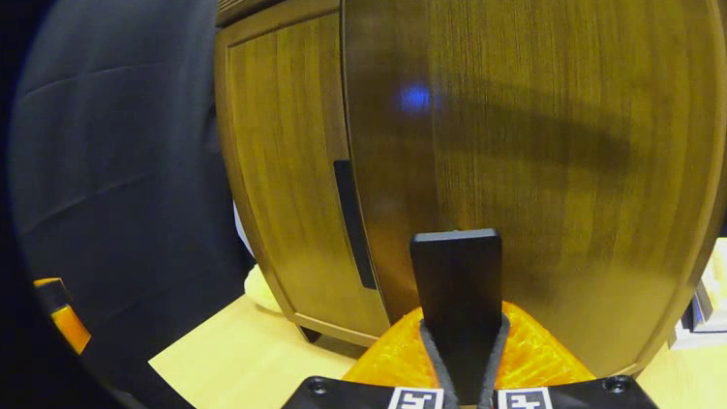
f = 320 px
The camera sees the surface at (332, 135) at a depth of 29.4 cm.
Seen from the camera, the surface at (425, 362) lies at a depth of 9.2 cm.
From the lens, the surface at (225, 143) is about 38.8 cm away.
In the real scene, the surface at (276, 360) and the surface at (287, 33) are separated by 60.7 cm, point to point.
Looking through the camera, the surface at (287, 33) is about 27.5 cm away.
